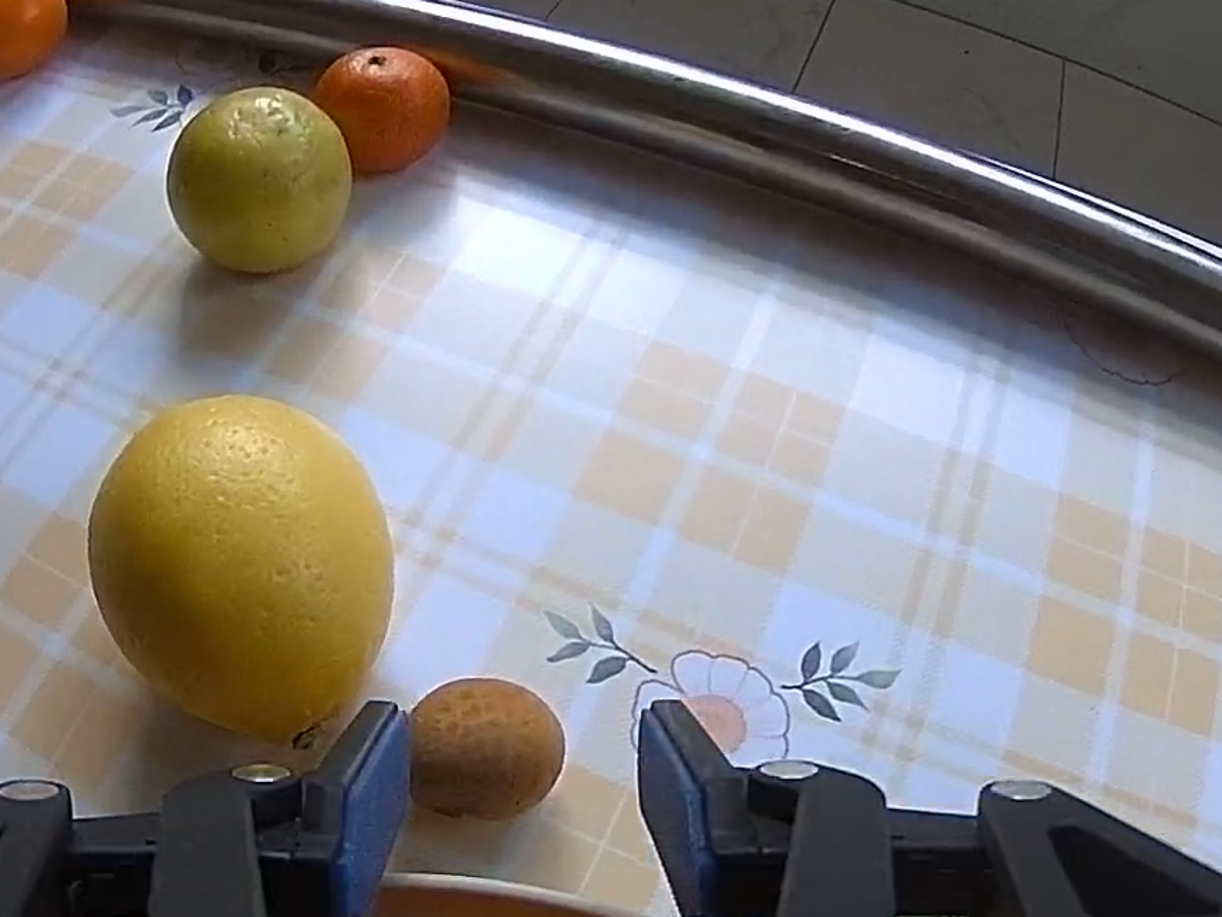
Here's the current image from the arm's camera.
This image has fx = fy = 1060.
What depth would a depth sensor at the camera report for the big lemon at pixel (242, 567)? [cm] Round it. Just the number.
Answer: 17
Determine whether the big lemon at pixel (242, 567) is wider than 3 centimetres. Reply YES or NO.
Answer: YES
